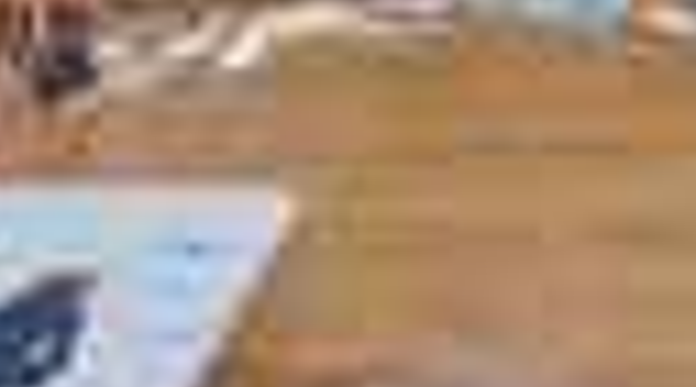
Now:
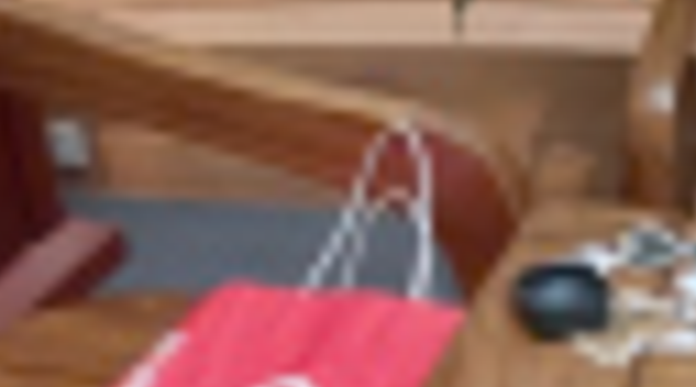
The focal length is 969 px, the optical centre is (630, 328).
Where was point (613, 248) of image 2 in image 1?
[126, 35]
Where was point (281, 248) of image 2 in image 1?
hidden
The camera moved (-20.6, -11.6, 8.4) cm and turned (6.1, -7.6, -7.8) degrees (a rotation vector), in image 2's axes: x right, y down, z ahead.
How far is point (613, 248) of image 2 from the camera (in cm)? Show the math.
In image 1: (126, 35)
Lens distortion: too large to triangulate
Depth ≈ 49.2 cm
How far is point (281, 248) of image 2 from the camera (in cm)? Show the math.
In image 1: hidden, so can't triangulate
Depth ≈ 175.5 cm
